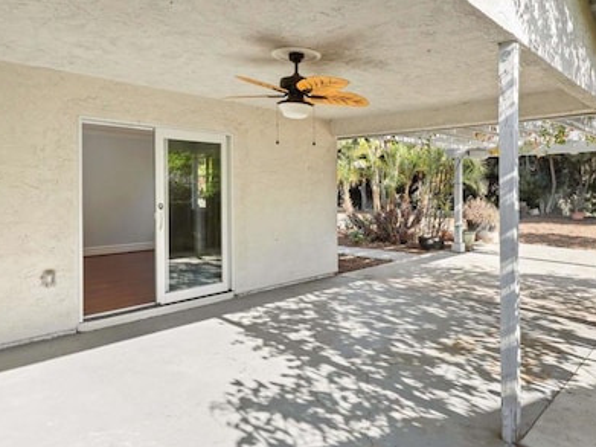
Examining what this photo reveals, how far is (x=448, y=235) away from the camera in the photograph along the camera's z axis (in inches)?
472

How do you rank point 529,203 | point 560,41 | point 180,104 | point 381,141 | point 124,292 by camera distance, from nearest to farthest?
point 560,41 < point 180,104 < point 124,292 < point 381,141 < point 529,203

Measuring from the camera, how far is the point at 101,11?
3.13 metres

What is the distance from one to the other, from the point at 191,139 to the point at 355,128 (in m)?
2.99

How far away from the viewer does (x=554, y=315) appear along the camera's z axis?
5410 millimetres

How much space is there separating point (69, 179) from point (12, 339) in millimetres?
1715

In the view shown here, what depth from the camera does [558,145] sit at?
9806mm

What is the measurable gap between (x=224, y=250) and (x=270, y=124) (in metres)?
2.10

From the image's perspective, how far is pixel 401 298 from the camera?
6.46 meters

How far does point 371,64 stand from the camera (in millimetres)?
4192

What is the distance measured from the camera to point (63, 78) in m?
4.96

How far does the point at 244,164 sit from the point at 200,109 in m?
1.05

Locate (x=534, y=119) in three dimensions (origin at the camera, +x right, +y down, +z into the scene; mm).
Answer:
(3470, -1513, 5944)

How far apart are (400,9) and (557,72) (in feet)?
5.69

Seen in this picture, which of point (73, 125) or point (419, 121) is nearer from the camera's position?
point (73, 125)

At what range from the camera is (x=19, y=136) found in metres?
4.75

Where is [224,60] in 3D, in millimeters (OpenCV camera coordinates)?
(-685, -1575, 4203)

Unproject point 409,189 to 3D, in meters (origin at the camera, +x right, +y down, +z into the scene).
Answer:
(3.36, -1.01, 12.68)

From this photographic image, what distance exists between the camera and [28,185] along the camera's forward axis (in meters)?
4.84

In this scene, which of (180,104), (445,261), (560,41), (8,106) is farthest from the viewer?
(445,261)

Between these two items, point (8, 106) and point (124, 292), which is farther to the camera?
point (124, 292)

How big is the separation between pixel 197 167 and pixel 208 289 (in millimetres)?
1747

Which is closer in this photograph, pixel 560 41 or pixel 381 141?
pixel 560 41
